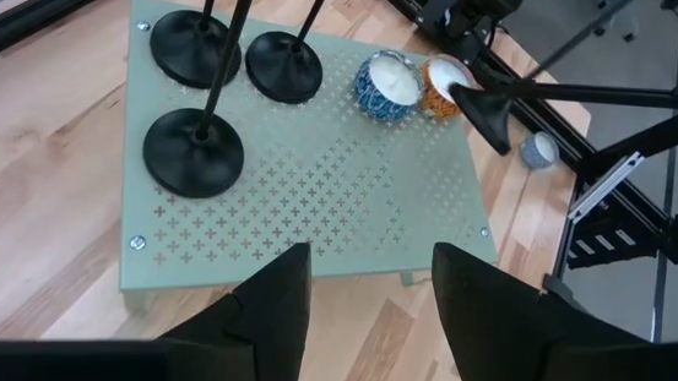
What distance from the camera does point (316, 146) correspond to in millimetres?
352

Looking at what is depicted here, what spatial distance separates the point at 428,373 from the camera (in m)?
0.49

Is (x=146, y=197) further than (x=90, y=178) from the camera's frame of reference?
No

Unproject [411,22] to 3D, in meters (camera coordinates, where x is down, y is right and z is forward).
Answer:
(-0.309, 0.133, 0.733)

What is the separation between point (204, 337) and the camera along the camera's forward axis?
0.06 m

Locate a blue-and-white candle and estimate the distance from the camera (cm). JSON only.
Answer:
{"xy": [386, 83], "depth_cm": 36.2}

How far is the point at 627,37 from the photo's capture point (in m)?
3.49

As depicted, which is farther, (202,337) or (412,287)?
(412,287)

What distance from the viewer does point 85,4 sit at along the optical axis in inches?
18.50

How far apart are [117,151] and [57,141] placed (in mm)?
55

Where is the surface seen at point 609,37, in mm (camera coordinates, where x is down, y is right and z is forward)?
(-1298, 2295, 3352)

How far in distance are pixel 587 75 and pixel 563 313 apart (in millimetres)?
3472

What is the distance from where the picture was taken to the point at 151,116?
0.29 meters

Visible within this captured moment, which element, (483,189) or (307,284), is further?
(483,189)

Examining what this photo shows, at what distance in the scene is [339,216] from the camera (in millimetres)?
334

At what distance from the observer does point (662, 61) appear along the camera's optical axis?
3.69 m

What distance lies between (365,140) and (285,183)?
3.95 inches
